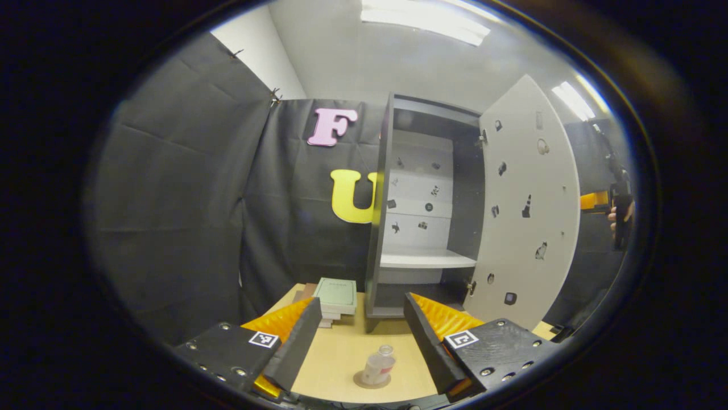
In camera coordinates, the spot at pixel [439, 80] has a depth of 1964 millimeters.
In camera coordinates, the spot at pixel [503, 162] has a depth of 484 millimeters.
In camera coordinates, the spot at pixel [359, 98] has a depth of 2429 millimeters.
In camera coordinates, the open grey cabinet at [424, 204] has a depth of 895 millimeters.
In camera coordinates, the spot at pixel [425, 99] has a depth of 597 millimeters.
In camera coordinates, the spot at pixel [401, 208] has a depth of 892 millimeters.
